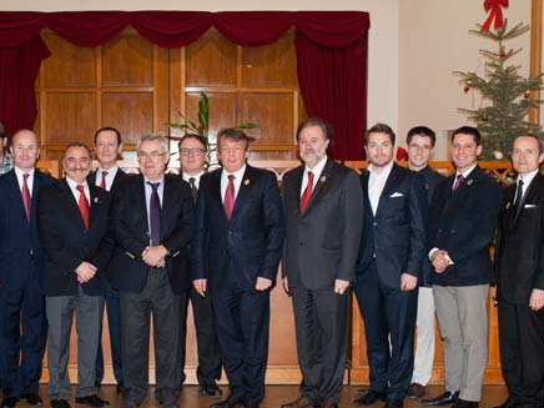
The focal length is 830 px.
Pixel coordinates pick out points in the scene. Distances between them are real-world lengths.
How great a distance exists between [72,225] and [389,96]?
7.18 meters

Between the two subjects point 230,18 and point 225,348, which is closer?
point 225,348

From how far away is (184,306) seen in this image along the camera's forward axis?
15.5ft

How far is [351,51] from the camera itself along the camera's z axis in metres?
10.9

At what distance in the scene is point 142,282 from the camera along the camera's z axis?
4.51 meters

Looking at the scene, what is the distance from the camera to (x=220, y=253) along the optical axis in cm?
452

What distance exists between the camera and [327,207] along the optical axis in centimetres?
451

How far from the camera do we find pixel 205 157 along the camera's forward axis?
4.88 m

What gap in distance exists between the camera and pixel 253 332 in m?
4.53

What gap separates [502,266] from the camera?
461 cm

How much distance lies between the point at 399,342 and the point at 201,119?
2.64 metres

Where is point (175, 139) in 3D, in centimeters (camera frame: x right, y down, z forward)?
(-106, -71, 907)

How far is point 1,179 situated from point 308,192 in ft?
5.65

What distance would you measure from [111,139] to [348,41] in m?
6.49

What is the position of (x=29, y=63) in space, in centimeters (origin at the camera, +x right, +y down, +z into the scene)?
(-308, -179, 1040)

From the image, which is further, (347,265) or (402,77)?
(402,77)

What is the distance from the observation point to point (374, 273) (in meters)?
4.74

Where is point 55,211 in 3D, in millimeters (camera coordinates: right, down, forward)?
(-1178, 40, 4463)

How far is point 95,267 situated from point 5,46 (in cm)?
677

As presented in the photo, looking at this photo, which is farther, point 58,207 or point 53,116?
point 53,116

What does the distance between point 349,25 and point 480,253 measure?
6.61m
